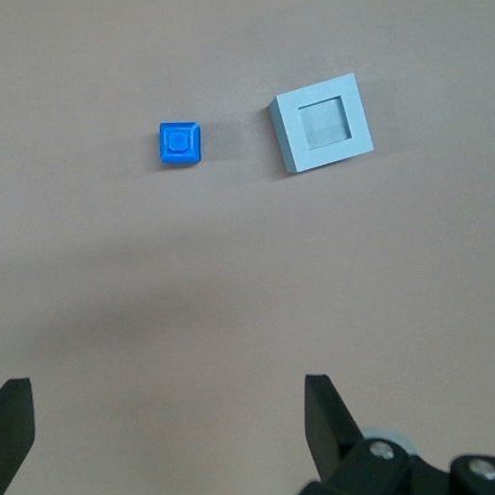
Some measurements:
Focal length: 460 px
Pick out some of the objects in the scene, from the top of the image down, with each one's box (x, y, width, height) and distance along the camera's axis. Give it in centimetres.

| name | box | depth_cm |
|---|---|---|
| light blue square block | [270, 74, 103, 99] | 52.4 |
| blue cube | [160, 122, 42, 41] | 52.6 |

